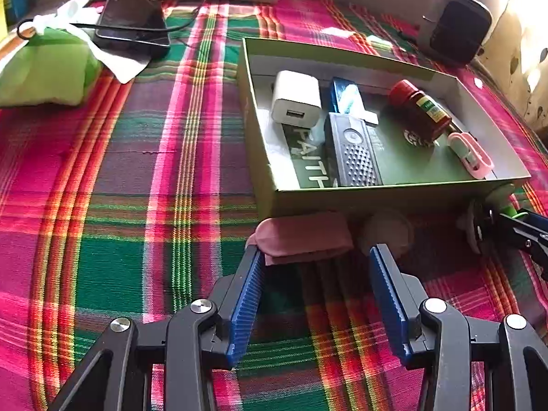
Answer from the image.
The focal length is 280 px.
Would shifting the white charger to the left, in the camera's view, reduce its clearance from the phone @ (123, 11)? Yes
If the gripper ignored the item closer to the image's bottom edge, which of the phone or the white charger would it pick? The phone
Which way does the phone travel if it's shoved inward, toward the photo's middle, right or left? Right
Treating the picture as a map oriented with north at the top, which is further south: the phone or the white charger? The white charger
